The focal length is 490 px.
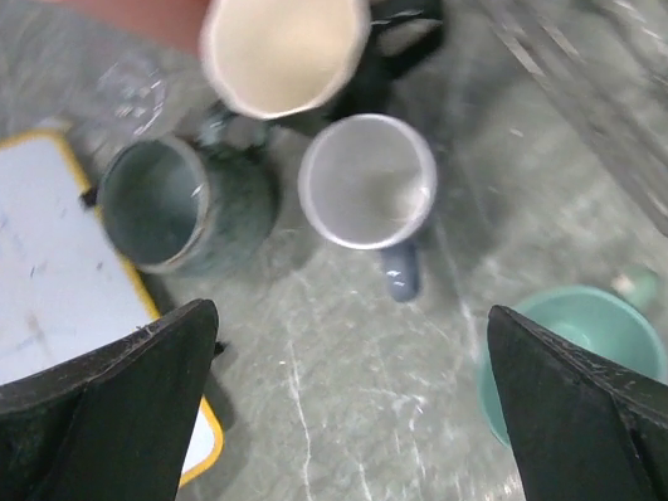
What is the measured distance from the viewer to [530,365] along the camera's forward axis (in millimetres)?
113

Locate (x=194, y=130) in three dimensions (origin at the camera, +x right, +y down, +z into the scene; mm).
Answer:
(-109, -94, 390)

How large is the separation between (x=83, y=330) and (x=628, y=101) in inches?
15.45

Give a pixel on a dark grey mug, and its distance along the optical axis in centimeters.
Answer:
[155,202], 34.9 centimeters

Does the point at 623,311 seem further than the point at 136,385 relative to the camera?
Yes

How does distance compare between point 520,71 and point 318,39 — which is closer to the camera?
point 318,39

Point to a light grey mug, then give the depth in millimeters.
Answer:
[367,181], 331 millimeters

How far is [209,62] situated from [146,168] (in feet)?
0.346

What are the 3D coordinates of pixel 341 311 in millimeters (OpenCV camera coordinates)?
(6, 43, 348)

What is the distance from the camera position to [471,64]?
1.034 feet

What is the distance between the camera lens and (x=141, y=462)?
10.0 centimetres

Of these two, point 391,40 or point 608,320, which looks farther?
point 391,40

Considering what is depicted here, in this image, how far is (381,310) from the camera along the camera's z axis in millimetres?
337

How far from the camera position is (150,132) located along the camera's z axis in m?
0.404

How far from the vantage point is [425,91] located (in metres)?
0.326

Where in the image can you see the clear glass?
(130, 97)

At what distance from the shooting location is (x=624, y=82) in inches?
11.16

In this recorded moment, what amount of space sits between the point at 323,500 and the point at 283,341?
11.7cm

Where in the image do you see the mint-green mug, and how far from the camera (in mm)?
[610, 326], 286 mm

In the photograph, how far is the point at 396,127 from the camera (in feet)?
0.808

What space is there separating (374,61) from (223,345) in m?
0.239
